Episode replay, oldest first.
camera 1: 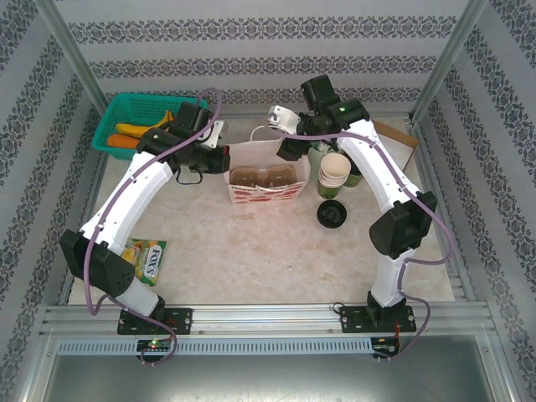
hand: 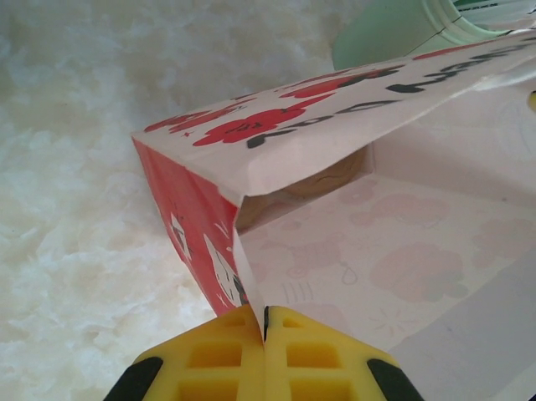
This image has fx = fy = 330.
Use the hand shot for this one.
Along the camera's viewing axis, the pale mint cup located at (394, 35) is 30.8 cm out.
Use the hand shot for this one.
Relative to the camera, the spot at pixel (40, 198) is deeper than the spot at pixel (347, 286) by 8.6 cm.
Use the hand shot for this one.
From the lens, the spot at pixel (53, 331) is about 29.0 cm away.
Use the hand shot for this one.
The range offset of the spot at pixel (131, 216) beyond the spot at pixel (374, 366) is 25.6 cm.
